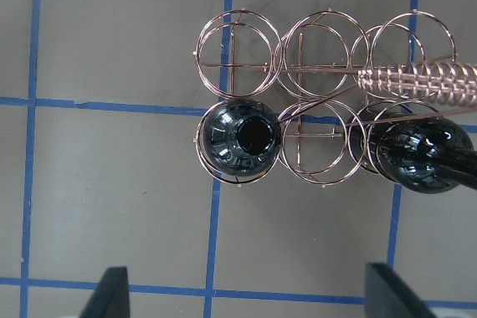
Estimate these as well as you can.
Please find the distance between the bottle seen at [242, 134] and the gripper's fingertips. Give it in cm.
roughly 10.4 cm

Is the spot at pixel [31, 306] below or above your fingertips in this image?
below

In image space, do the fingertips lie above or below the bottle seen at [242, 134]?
below

